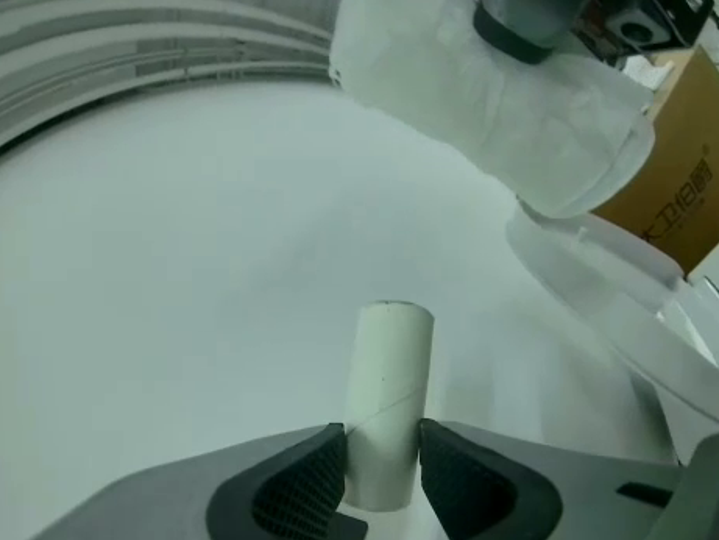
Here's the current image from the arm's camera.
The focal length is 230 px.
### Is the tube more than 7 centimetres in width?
No.

